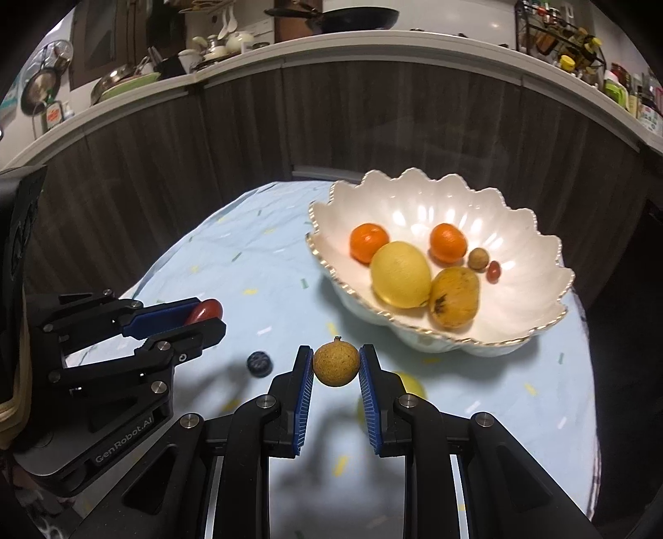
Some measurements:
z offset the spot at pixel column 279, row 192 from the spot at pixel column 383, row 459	28.8 centimeters
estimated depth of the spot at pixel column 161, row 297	25.7 centimeters
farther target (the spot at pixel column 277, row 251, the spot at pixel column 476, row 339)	the spot at pixel column 277, row 251
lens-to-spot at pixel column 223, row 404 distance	17.5 centimeters
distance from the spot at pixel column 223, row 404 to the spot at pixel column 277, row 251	19.5 centimeters
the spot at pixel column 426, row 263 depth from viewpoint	21.0 centimeters
